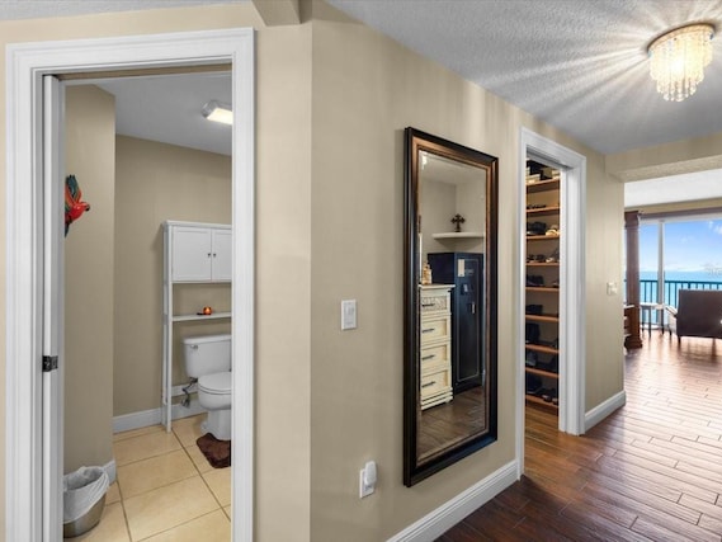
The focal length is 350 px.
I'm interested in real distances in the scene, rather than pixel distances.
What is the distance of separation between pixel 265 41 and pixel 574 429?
342cm

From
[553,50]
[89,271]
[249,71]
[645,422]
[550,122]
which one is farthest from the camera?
[645,422]

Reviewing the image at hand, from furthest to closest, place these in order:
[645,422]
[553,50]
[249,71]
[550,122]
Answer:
[645,422], [550,122], [553,50], [249,71]

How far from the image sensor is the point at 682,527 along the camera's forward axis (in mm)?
1840

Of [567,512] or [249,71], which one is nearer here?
[249,71]

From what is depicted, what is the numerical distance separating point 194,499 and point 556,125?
11.4ft

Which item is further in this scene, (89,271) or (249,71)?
(89,271)

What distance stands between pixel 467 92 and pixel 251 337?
1.73 metres

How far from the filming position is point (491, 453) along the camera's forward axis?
213cm

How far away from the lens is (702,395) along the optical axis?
12.2 feet

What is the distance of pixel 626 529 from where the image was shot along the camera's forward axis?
1835mm

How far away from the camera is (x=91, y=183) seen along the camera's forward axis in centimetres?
214

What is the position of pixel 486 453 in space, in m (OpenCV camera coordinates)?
(0.75, 1.09, 2.10)

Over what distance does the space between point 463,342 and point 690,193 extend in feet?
21.3

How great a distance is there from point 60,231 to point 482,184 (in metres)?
2.13

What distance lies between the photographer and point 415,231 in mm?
1694

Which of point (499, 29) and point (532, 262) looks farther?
point (532, 262)

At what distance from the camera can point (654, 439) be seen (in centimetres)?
278

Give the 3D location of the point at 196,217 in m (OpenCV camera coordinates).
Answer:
(-1.53, -0.50, 3.29)

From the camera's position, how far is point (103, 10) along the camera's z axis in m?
1.41

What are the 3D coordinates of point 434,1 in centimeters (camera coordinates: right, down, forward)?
(29, -105, 138)

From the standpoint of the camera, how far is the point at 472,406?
2.07m

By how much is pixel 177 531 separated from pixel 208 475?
1.62 feet
